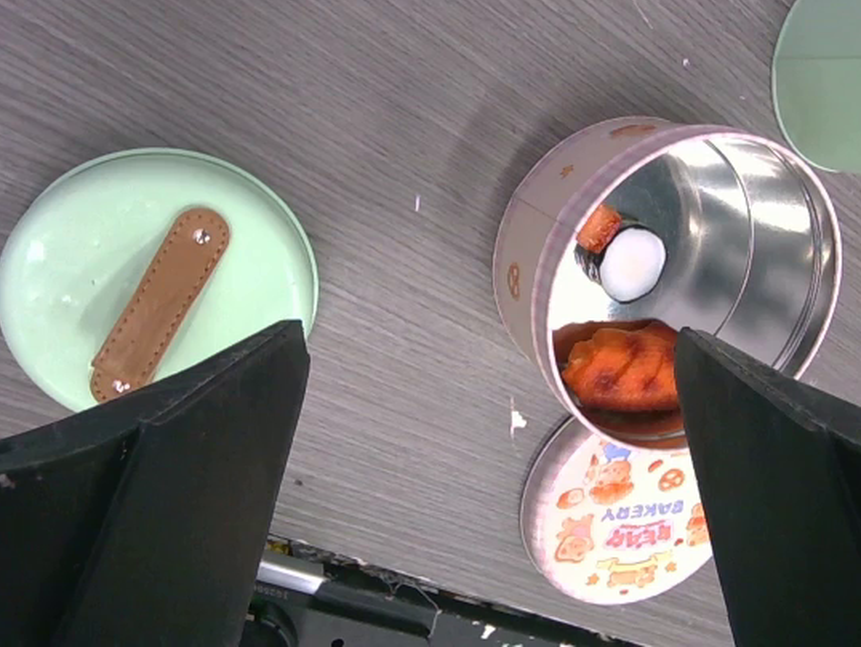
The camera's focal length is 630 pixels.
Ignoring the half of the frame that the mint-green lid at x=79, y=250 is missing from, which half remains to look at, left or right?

Left

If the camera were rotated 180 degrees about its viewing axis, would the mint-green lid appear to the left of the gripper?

No

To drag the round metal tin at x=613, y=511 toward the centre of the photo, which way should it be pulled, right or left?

Left

